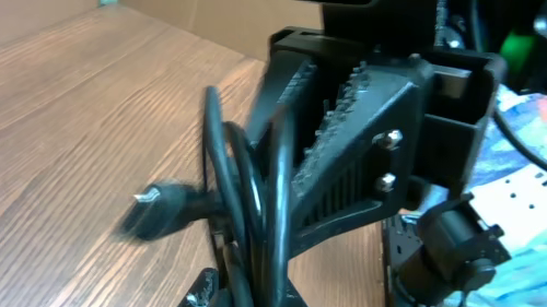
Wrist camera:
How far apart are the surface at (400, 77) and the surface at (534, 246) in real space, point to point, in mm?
Approx. 1279 mm.
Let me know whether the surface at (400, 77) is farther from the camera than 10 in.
Nope.
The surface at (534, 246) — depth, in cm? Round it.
Approx. 112 cm.
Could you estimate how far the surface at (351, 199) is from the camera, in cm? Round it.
Approx. 14 cm.
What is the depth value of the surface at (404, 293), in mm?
Approx. 461 mm.
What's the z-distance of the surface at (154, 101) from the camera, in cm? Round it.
Approx. 65 cm.
